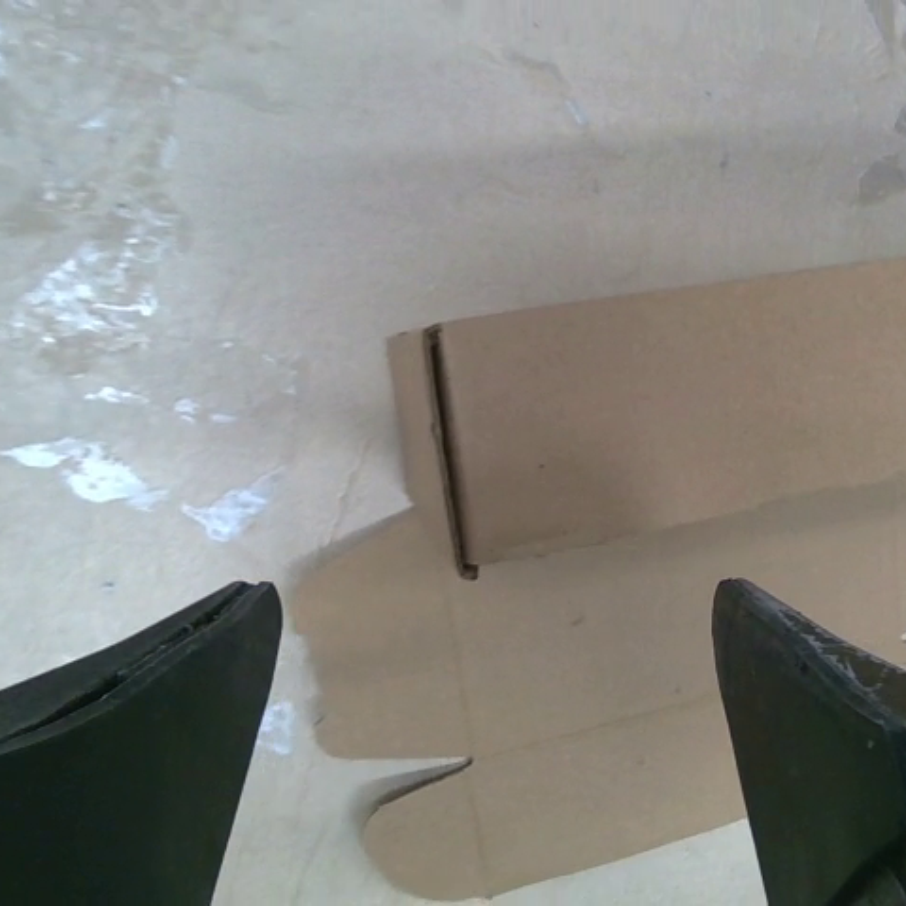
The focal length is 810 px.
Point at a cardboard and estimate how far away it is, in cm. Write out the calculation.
Position in the image: (620, 416)
Edge pixels: (842, 267), (889, 477)
Span in the image = √((889 - 842)² + (477 - 267)²) = 215 px
True span ≈ 4.7 cm
Distance from the camera = focal length × true span / span in the image = 810 × 4.7 / 215 = 17.7 cm
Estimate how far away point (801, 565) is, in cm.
29.7
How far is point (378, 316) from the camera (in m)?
0.244
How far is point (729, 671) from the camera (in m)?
0.136
